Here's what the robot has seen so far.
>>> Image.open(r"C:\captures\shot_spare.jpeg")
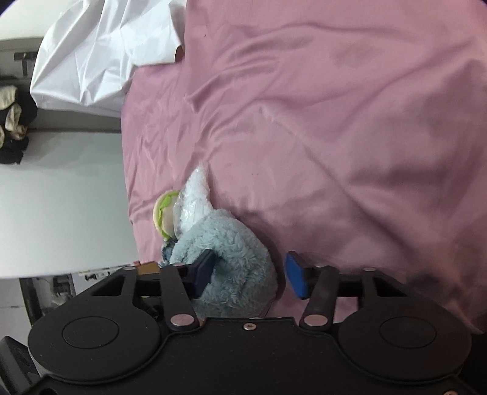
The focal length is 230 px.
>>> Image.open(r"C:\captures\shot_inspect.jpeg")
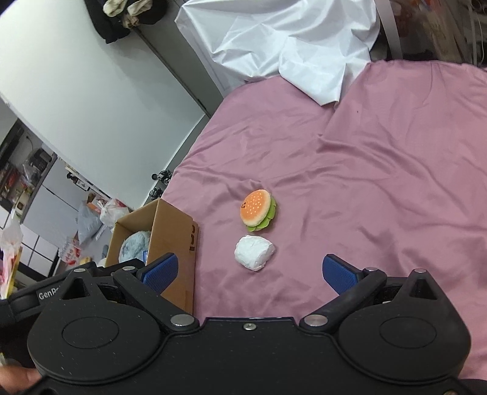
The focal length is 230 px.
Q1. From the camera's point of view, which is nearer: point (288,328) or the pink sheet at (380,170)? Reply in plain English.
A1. Closer: point (288,328)

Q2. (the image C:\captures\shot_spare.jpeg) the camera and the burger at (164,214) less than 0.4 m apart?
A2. Yes

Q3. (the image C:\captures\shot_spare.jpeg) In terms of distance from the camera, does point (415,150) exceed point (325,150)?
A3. No

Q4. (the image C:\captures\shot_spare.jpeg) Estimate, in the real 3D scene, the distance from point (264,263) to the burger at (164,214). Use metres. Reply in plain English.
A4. I'd say 0.145 m.

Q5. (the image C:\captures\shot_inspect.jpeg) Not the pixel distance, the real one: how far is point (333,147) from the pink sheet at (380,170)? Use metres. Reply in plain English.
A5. About 0.087 m.

